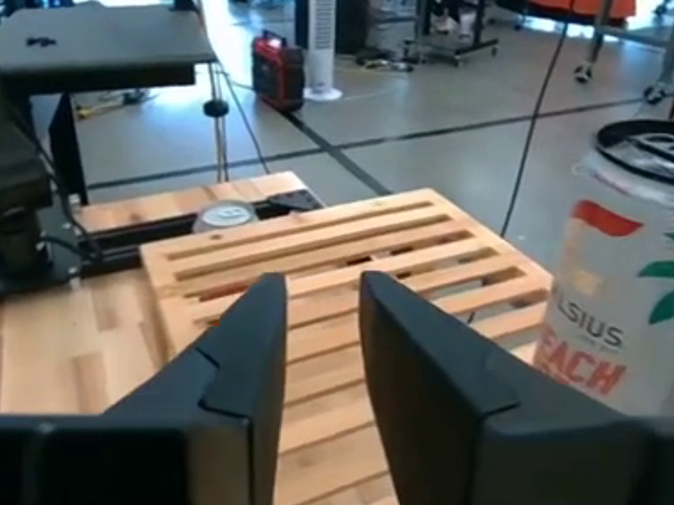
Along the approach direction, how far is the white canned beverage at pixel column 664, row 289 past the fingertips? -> approximately 63 millimetres
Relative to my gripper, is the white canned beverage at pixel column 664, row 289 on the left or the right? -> right
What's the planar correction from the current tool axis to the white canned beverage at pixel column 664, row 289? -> 112 millimetres right, then 36 millimetres down
